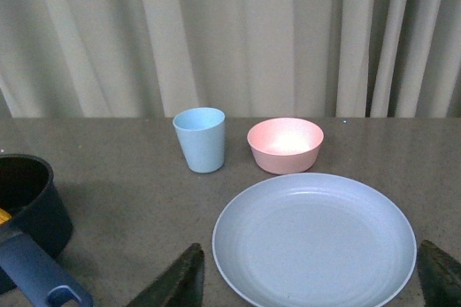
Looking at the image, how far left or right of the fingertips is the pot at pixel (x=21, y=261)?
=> 223 mm to the left.
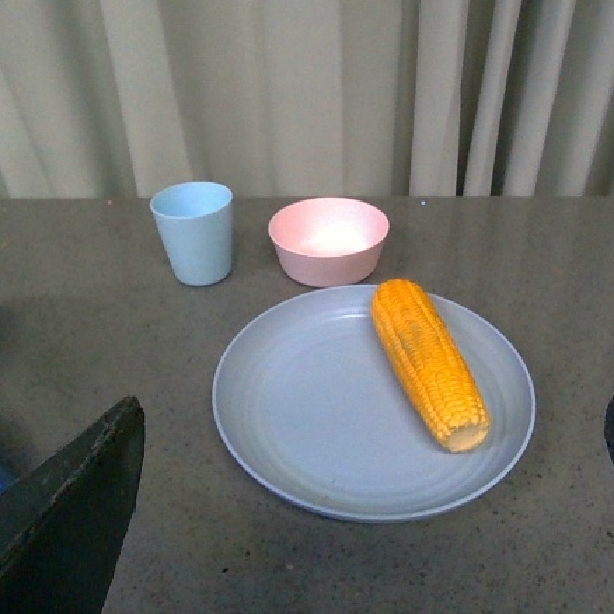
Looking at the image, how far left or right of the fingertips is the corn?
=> 62 mm to the right.
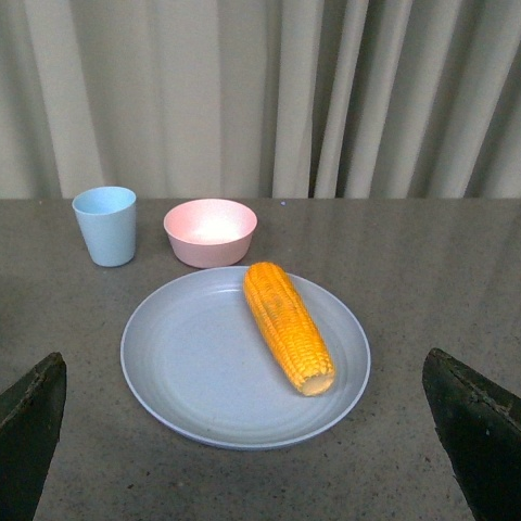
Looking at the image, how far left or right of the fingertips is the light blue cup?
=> 121 mm to the left.
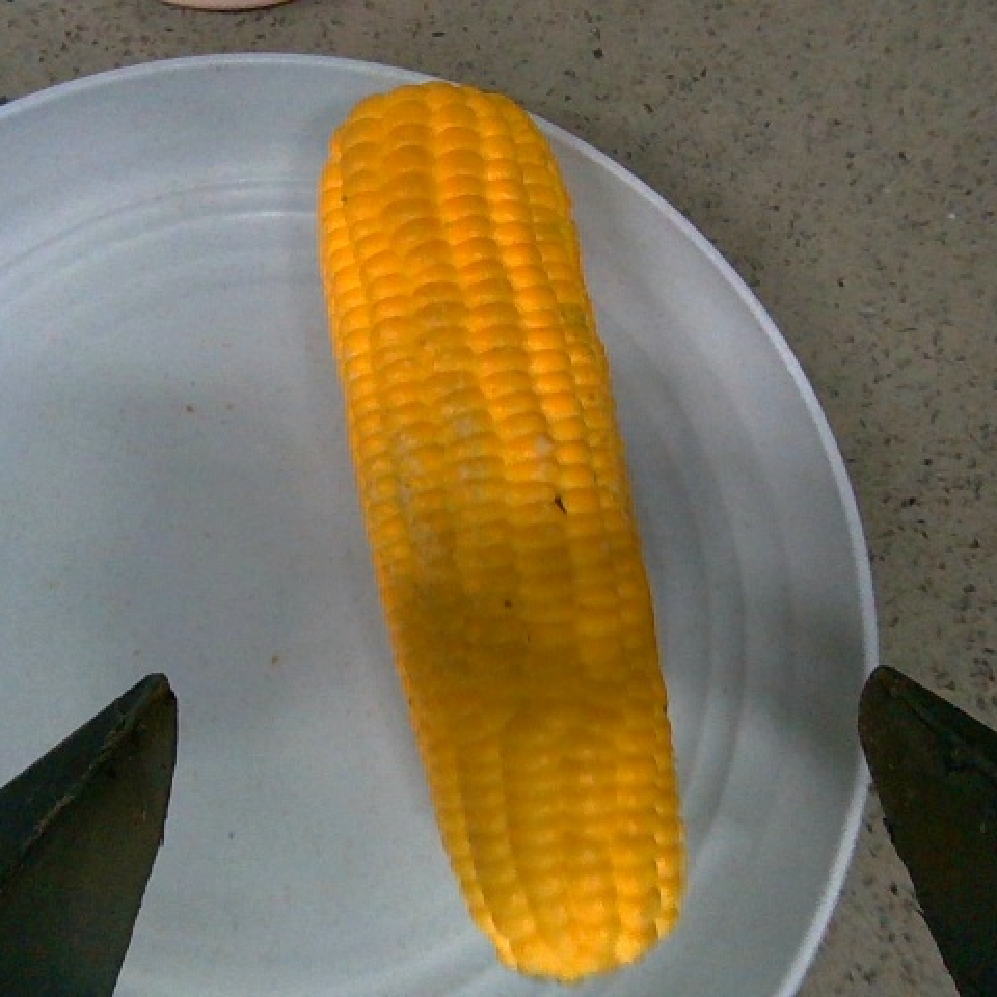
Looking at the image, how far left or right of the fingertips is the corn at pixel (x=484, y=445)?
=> 2 mm to the left.
